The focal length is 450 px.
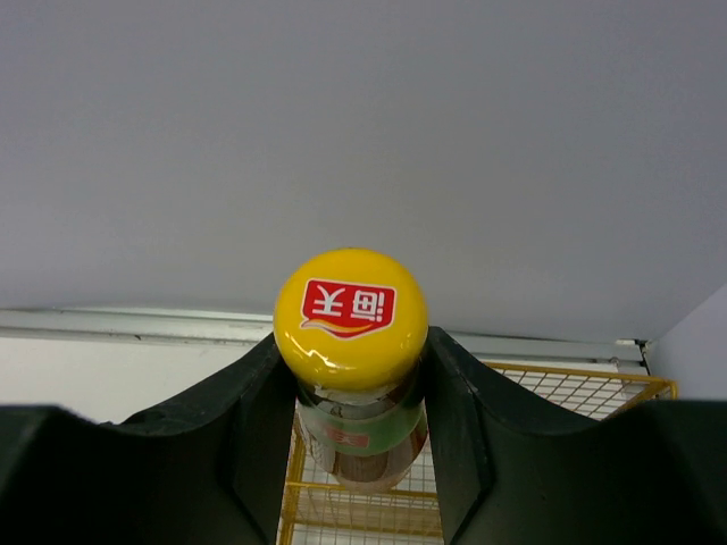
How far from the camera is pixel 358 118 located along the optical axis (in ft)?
1.027

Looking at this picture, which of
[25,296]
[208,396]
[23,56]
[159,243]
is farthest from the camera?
[25,296]

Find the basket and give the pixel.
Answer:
(557, 392)

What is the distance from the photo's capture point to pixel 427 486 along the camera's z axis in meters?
0.447

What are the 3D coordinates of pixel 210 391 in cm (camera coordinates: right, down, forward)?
(-3.0, 2.4, 8.9)

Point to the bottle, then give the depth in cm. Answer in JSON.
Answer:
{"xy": [350, 309], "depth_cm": 9.9}

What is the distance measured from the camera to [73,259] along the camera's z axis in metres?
0.480

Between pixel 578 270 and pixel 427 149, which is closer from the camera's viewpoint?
pixel 427 149

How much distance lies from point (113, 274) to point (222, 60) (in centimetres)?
32.2

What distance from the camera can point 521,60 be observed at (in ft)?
0.890

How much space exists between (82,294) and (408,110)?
465mm

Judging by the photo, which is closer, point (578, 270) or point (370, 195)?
point (370, 195)

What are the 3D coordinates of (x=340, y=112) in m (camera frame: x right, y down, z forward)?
(-0.013, -0.109, 0.309)

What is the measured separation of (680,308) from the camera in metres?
0.495

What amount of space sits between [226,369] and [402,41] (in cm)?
23.4

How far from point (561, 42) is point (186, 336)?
1.619 feet

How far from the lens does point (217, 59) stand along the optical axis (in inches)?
11.03

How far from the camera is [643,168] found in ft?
1.103

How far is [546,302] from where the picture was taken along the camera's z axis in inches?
19.84
